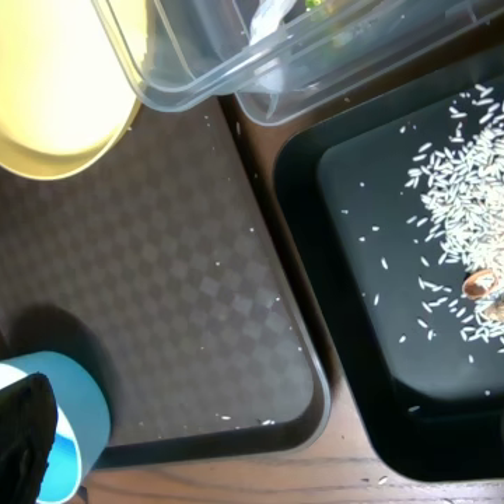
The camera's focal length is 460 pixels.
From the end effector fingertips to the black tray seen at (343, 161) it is 17.2 cm.
